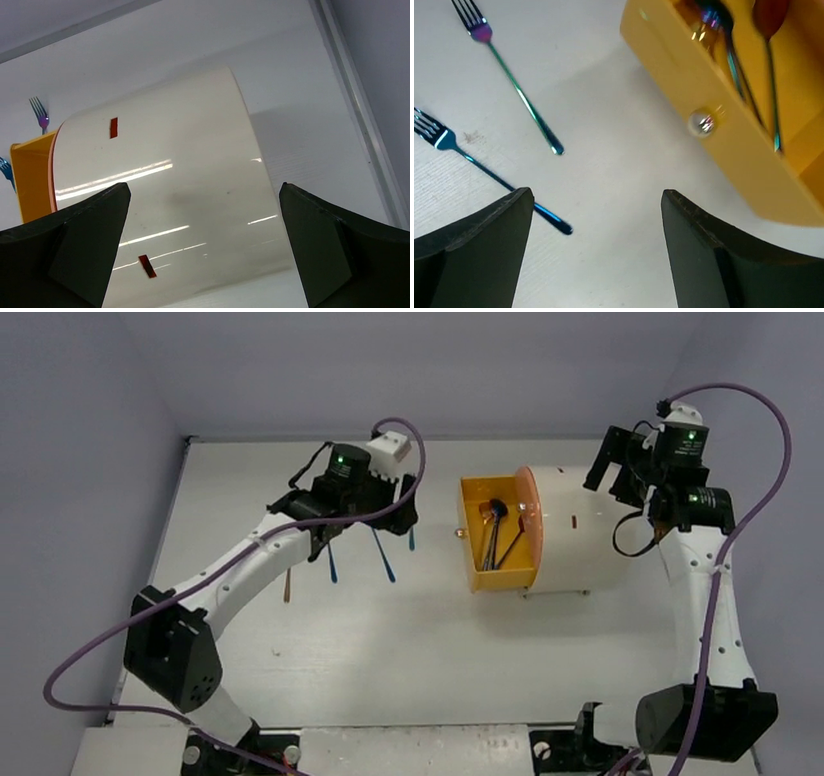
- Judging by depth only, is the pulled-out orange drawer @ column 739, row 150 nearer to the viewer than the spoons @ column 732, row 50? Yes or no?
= yes
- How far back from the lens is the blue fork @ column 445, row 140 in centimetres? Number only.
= 32
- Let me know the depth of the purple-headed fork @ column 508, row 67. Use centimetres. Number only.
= 34
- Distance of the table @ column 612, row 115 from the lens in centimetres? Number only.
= 36
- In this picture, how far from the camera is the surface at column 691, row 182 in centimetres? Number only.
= 37
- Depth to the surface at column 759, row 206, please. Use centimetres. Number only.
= 27
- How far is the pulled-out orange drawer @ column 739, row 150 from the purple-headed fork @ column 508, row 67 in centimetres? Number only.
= 25
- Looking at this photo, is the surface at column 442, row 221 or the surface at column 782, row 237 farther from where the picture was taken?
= surface at column 782, row 237
